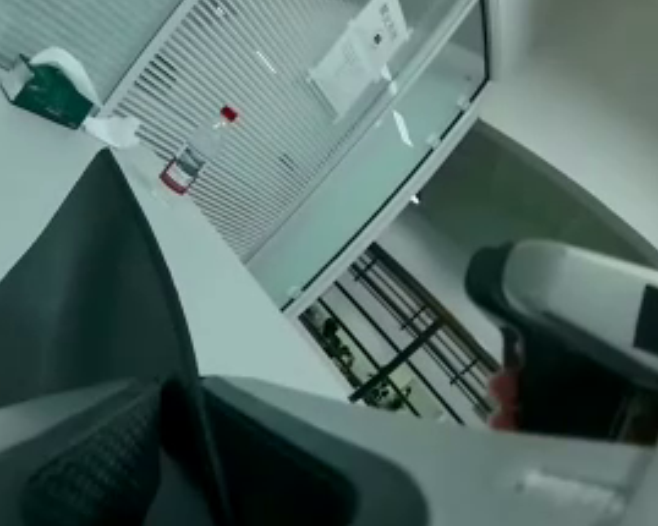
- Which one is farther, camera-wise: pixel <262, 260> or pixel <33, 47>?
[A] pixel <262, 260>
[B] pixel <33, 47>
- A
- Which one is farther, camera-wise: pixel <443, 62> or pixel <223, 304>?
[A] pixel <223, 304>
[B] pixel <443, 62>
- B
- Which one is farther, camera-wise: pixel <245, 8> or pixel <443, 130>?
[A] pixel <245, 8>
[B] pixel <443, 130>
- B
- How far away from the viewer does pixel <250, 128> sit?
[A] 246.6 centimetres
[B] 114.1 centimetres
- B
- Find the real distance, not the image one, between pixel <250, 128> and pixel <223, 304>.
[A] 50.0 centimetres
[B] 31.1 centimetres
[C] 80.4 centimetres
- C
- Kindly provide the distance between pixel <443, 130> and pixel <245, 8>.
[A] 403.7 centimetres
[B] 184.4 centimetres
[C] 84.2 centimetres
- B
